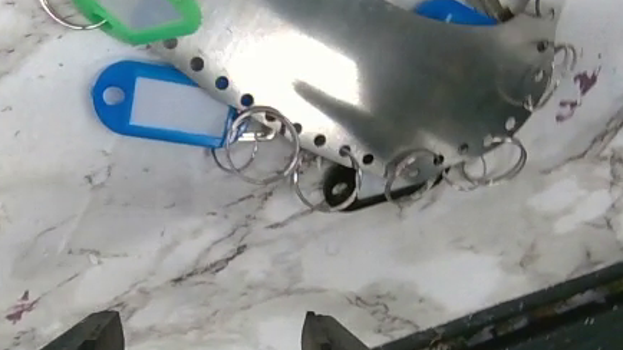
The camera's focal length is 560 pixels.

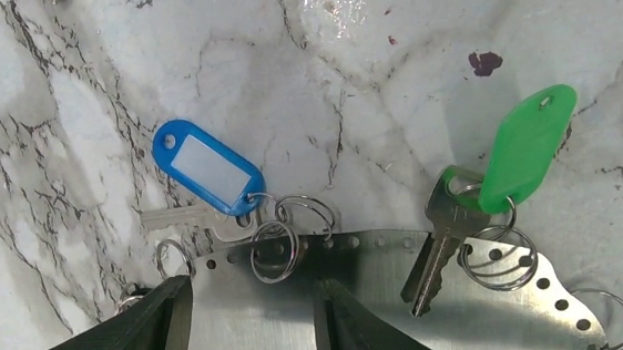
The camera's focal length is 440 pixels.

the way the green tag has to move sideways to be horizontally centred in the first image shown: right.
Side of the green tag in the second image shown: right.
